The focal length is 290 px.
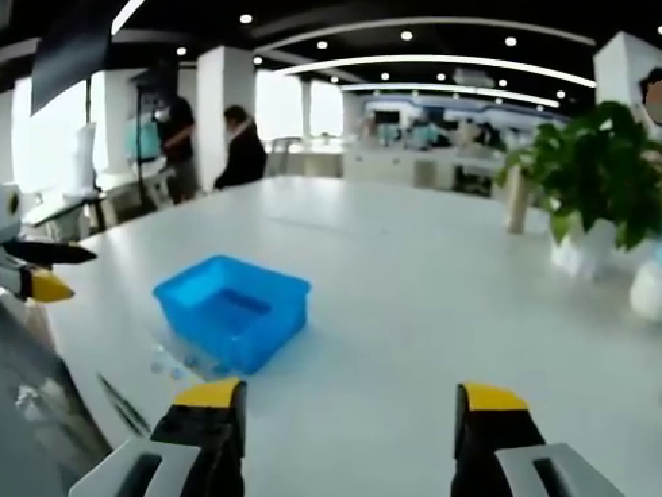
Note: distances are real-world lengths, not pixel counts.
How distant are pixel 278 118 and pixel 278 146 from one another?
3.526m

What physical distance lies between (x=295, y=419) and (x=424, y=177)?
3065 mm

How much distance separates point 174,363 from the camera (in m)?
0.268

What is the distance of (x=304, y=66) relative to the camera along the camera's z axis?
4529 mm

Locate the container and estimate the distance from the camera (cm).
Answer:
[234,307], 36.7 cm

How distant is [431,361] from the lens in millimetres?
278

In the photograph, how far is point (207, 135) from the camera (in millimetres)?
3769

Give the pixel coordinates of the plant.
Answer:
[603, 188]

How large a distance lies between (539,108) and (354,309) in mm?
5794

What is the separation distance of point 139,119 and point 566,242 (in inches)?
92.74

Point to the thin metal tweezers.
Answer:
(124, 405)

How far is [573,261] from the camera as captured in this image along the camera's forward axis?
0.407m

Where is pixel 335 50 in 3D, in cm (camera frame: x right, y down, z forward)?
(2.9, -350.4, 422.0)

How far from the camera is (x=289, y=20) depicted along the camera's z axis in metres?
2.848

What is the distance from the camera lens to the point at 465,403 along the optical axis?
8.3 centimetres

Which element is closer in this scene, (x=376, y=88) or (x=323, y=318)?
(x=323, y=318)

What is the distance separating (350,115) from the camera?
559.5cm

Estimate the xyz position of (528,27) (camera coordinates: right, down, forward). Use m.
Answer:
(2.248, -2.582, 1.966)

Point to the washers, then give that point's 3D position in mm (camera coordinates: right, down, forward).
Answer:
[170, 365], at (-179, 129, 265)

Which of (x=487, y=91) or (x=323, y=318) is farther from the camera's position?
(x=487, y=91)

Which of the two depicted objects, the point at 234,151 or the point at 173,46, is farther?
the point at 173,46

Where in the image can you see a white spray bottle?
[654,276]
